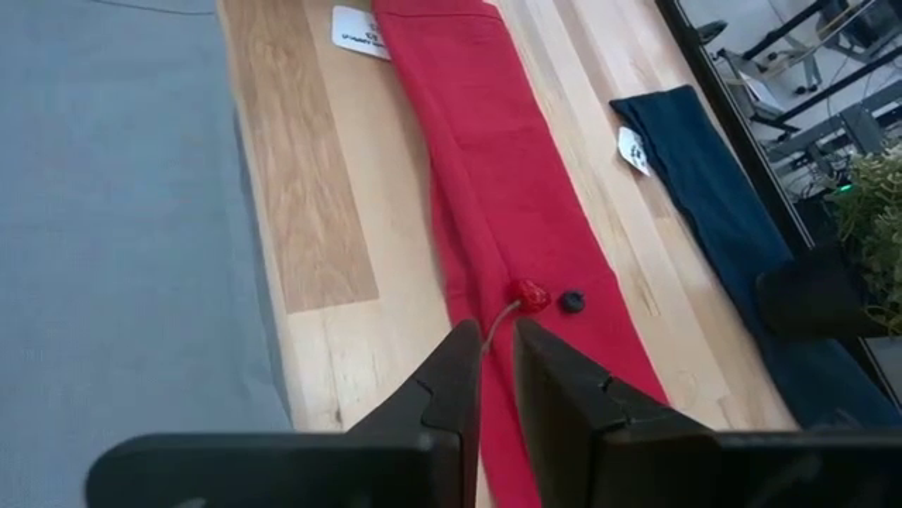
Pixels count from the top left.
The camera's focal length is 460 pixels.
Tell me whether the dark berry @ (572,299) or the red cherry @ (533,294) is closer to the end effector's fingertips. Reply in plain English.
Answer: Pretty sure it's the red cherry.
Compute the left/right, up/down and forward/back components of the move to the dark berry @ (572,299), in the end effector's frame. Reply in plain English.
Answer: It's 0.064 m right, 0.070 m down and 0.162 m forward in the gripper's frame.
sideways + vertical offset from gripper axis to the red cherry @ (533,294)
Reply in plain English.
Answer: In the end effector's frame, pointing the fingers straight at the red cherry @ (533,294) calls for a shift of 0.034 m right and 0.054 m down.
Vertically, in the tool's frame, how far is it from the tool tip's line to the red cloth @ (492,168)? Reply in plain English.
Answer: The red cloth @ (492,168) is 0.005 m up.
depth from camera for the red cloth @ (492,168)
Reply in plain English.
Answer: The depth is 0.295 m.
